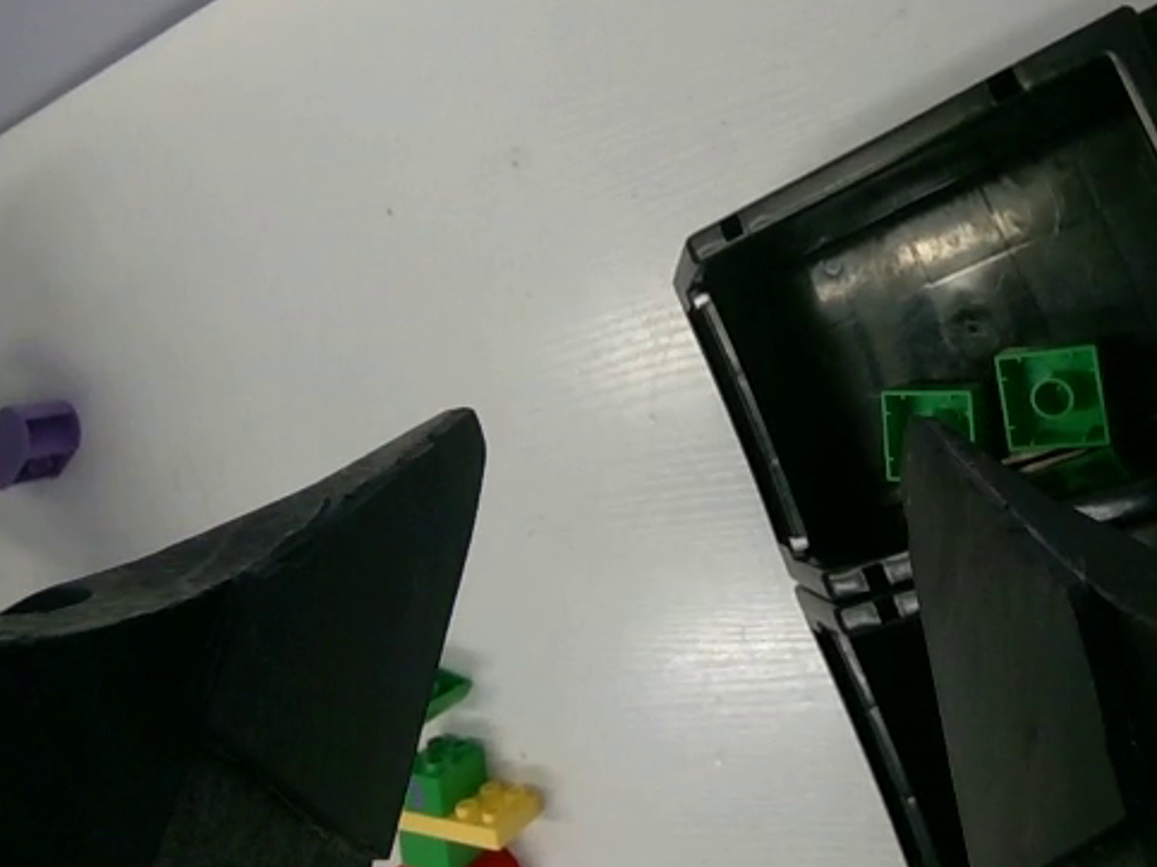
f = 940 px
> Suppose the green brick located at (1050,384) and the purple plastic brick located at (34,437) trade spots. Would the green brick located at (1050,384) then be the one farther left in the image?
Yes.
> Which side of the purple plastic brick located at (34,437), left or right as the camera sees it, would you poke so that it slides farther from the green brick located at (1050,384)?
Right.
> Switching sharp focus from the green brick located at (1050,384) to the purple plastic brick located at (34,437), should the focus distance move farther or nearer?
Farther.
